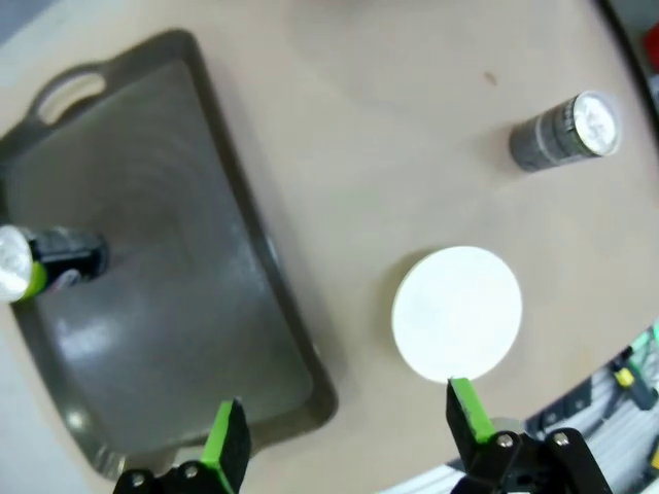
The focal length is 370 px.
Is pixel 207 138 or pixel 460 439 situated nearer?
pixel 460 439

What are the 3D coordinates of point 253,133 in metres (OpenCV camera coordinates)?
(-0.058, -0.105, 0.308)

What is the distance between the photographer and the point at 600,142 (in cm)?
23.0

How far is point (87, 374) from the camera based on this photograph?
0.298 meters

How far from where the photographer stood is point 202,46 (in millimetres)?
294

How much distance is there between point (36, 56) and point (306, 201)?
326mm

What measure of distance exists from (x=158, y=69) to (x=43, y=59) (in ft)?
0.470

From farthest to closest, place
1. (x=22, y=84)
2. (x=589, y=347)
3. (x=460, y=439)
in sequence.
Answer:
(x=589, y=347), (x=22, y=84), (x=460, y=439)

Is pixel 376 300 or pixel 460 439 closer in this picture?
pixel 460 439

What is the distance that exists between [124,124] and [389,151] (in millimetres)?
240

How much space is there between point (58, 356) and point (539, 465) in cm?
38.6

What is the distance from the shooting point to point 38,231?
282mm

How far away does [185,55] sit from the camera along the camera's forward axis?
0.912ft

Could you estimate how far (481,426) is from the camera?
9.6 cm

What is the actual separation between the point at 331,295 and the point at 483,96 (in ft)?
0.846

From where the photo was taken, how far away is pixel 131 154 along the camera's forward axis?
0.284 m

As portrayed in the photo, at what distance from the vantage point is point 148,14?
28.0 cm

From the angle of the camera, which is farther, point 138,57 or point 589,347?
point 589,347

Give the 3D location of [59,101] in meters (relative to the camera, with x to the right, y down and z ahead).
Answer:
(-0.251, -0.147, 0.274)

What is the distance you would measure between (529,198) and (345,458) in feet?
1.103

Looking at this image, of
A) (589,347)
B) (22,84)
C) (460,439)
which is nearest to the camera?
(460,439)

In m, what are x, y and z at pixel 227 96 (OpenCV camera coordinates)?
(-0.083, -0.140, 0.302)

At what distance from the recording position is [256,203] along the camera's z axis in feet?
1.015
